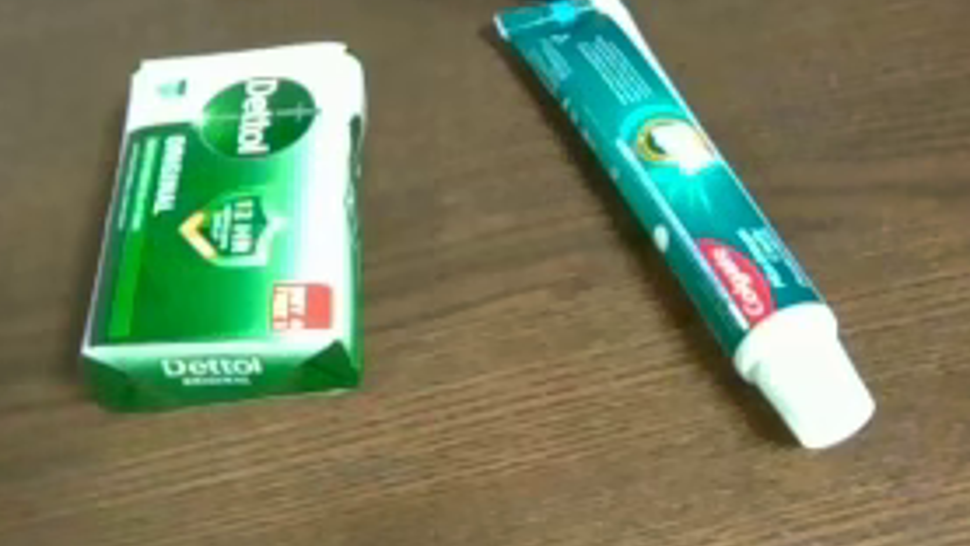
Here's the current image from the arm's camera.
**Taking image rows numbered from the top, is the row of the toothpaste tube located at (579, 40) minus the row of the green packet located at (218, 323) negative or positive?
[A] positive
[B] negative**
[B] negative

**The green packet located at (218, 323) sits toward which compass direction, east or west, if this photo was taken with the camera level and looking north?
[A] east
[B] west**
[B] west

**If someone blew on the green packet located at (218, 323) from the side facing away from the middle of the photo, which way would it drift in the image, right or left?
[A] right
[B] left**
[A] right

